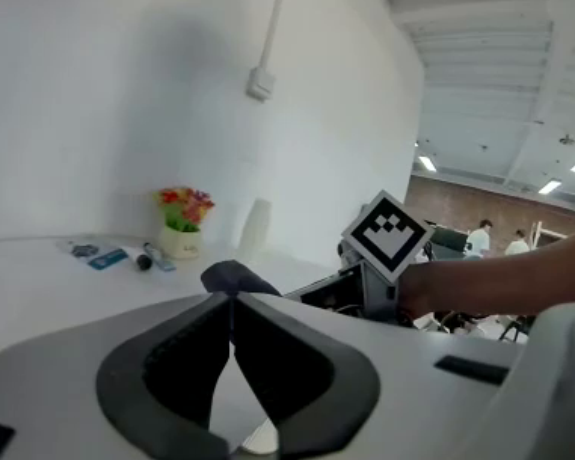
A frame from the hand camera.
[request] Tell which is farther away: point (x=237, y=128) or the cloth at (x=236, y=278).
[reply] point (x=237, y=128)
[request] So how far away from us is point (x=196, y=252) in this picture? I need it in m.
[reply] 0.615 meters
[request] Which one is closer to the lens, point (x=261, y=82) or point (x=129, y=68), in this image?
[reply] point (x=129, y=68)
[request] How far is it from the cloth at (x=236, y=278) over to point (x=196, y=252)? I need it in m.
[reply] 0.396 meters
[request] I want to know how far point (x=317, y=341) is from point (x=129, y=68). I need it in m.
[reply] 0.652 meters
